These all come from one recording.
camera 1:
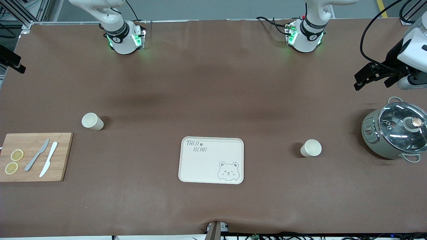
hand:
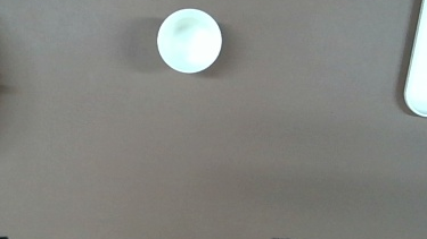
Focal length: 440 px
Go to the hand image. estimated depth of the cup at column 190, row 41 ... 553mm
